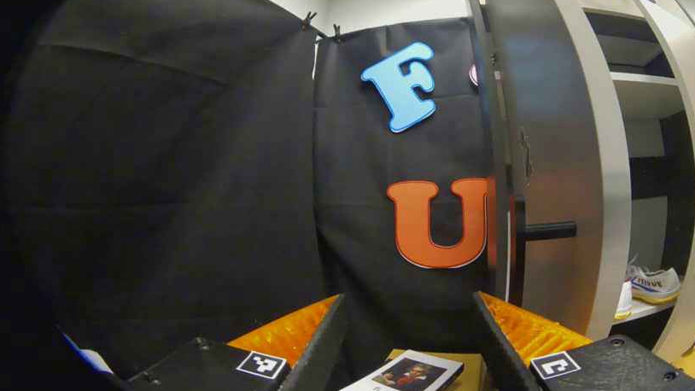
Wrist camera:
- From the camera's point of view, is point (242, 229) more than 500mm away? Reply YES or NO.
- YES
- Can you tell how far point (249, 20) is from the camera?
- The camera is 639mm from point (249, 20).
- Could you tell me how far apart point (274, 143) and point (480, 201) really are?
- About 620mm apart.
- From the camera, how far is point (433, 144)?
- Roughly 776mm from the viewpoint.
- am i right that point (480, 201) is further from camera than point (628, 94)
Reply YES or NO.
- YES
